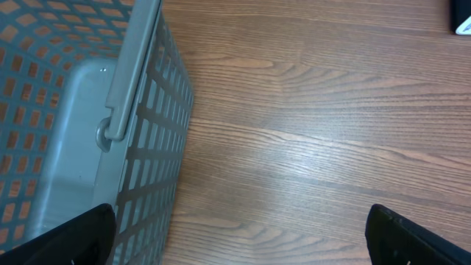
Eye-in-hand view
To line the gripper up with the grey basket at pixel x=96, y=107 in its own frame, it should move 0.261 meters left and 0.079 meters down.
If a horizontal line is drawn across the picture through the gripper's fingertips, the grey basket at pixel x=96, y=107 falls above it.
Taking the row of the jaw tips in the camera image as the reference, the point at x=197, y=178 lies above it.
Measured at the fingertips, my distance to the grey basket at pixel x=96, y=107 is 0.439 meters.
